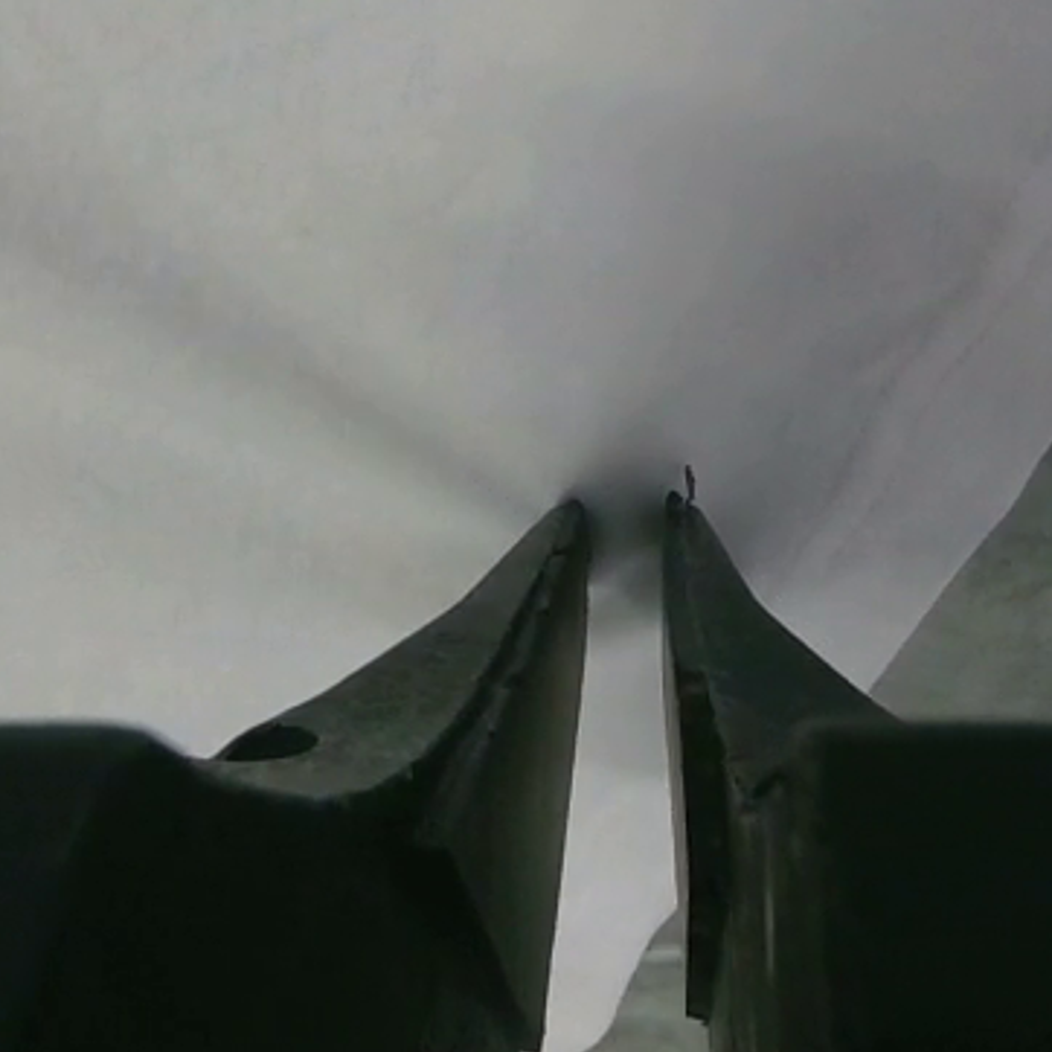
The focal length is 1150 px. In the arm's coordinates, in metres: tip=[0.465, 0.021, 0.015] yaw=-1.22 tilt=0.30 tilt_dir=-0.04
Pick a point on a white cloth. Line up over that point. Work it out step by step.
White cloth: pixel (300, 138)
Going straight down, the gripper lands at: (619, 513)
Error right in the image ≈ -0.032 m
Error up in the image ≈ 0.055 m
Image right, in the arm's axes = (cos(yaw), sin(yaw)) = (cos(-1.22), sin(-1.22)) = (0.344, -0.939)
Image up, in the arm's axes = (-sin(yaw), cos(yaw)) = (0.939, 0.344)
Move = error right · image right + error up · image up = -0.032 · (0.344, -0.939) + 0.055 · (0.939, 0.344) = (0.041, 0.049) m
Goal = tip + move = (0.465, 0.021) + (0.041, 0.049) = (0.506, 0.070) m
Length of the move = √(0.041² + 0.049²) = 0.064 m
Lined up already (within 0.02 m)? 0.064 ≥ 0.02, so no
